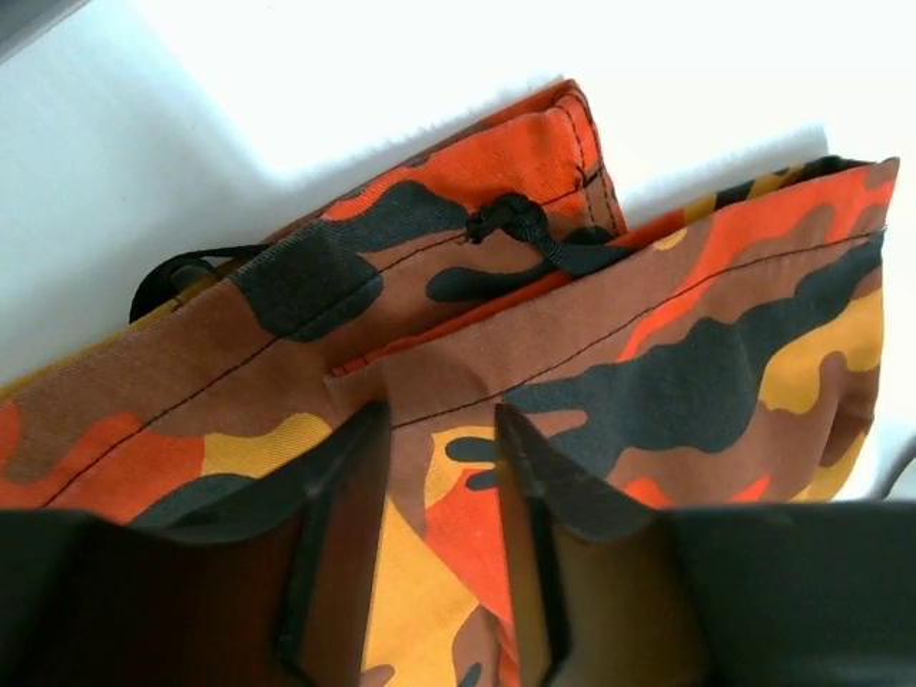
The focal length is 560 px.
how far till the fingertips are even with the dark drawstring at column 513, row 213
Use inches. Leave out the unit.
1.1

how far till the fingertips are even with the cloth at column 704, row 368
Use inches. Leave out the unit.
1.0

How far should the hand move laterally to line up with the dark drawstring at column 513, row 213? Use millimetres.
right by 18

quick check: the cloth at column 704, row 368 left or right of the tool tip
right

